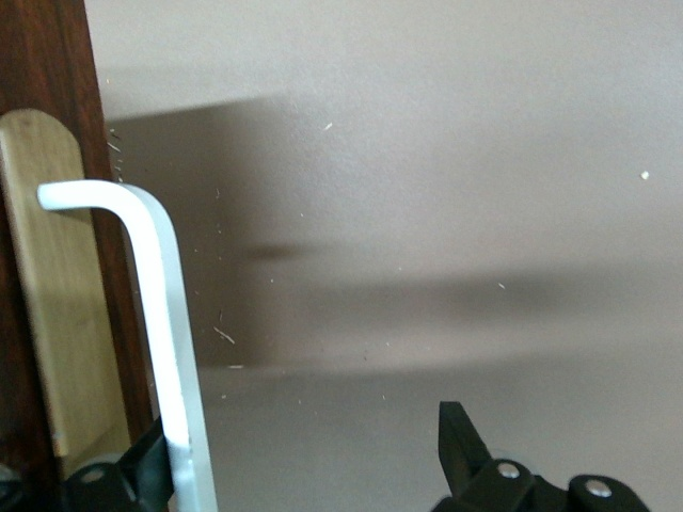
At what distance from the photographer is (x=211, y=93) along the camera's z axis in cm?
25.2

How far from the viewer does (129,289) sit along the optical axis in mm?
159

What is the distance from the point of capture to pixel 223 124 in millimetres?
254

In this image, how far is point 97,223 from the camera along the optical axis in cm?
14.5

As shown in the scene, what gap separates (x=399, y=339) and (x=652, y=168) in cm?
17.7

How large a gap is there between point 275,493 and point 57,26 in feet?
0.948

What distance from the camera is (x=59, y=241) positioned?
12.7cm

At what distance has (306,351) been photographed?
27.0 cm

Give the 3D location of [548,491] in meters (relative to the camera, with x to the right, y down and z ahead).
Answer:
(0.051, 0.058, 0.103)

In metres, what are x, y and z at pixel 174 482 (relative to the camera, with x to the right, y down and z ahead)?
(-0.053, 0.069, 0.127)

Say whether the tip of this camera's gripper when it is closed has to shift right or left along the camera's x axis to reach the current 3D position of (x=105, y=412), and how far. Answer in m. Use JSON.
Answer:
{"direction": "left", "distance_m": 0.069}

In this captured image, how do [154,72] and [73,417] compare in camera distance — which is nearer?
[73,417]

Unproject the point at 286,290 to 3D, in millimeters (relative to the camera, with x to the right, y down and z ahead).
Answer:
(-37, 19, 266)

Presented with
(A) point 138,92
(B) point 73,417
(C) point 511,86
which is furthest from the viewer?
(A) point 138,92

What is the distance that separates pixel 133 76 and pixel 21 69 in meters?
0.139

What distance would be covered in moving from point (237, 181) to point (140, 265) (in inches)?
5.84

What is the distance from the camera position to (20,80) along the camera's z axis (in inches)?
5.11

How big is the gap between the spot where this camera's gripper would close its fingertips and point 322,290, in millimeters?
108

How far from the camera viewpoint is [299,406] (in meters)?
0.276

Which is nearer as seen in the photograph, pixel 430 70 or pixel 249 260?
pixel 430 70

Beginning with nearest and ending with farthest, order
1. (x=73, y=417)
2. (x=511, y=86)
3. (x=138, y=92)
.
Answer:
(x=73, y=417)
(x=511, y=86)
(x=138, y=92)

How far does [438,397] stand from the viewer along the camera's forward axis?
10.50 inches

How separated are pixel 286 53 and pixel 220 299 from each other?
0.158 meters

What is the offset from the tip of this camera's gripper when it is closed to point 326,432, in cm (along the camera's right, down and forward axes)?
(-0.2, 5.3, 11.3)

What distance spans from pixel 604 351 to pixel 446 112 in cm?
17.4

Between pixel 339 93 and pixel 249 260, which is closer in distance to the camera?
pixel 339 93

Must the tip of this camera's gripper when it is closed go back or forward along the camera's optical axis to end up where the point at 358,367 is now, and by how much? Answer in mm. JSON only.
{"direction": "forward", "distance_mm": 104}
